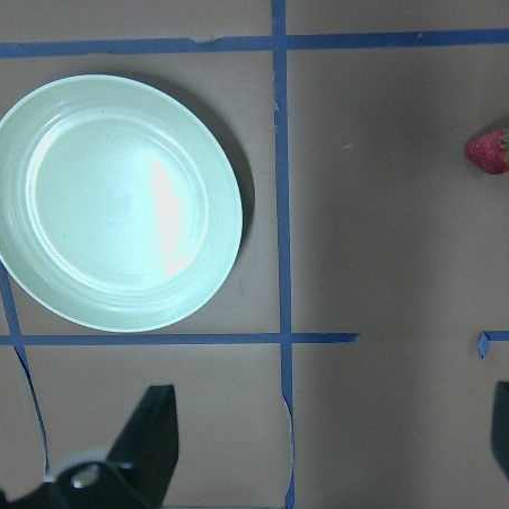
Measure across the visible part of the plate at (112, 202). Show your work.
Actual span ~ 19.9 cm
Edges: (111, 76), (111, 331)
Span in the image = 331 - 76 = 255 px
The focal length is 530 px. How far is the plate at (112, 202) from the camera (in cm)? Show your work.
Depth = focal length * actual span / span in the image = 530 * 19.9 / 255 = 41.4 cm
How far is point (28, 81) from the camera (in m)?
0.390
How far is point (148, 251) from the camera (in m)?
0.428
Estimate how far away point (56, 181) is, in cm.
40.8
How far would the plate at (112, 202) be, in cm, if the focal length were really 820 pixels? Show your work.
Depth = focal length * actual span / span in the image = 820 * 19.9 / 255 = 64.0 cm
